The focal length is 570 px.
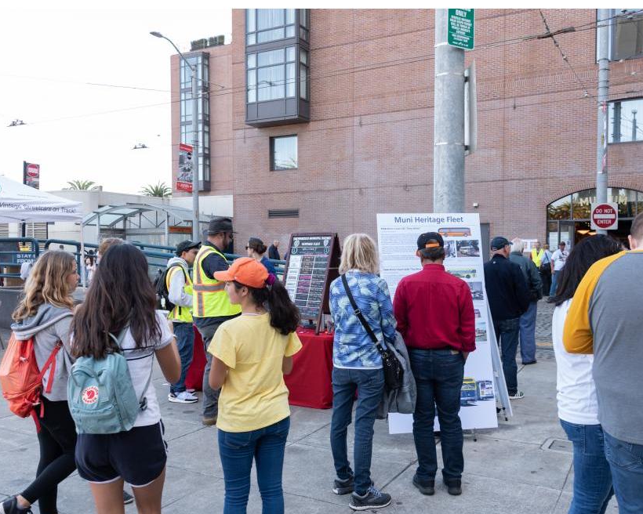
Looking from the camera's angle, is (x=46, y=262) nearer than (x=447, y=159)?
Yes

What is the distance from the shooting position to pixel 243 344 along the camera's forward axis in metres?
2.91

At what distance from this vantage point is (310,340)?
600 cm

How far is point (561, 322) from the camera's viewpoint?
9.29 feet

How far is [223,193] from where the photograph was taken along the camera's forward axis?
39949 millimetres

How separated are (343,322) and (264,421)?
1.14 m

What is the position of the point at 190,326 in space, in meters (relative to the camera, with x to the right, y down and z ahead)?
(-1.48, 0.79, 6.44)

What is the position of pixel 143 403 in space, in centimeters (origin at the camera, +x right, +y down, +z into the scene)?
(-86, 71, 276)

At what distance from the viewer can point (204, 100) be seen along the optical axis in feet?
137

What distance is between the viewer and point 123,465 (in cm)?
266

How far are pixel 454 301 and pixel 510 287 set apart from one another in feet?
8.82

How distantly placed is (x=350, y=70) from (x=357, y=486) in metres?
23.4

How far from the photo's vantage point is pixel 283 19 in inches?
1017

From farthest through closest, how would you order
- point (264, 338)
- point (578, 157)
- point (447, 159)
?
1. point (578, 157)
2. point (447, 159)
3. point (264, 338)

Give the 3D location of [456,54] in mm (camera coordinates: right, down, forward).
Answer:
(1436, -2149, 6017)

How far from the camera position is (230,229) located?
18.8 ft

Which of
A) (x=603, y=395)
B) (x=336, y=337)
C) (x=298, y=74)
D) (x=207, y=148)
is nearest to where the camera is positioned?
(x=603, y=395)

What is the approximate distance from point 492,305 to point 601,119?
946 cm

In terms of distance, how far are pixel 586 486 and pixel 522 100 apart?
2023cm

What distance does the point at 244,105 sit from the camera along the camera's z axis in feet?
91.1

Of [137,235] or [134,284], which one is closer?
[134,284]

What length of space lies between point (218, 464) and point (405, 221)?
2.68 metres

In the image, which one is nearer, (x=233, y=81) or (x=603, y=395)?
(x=603, y=395)
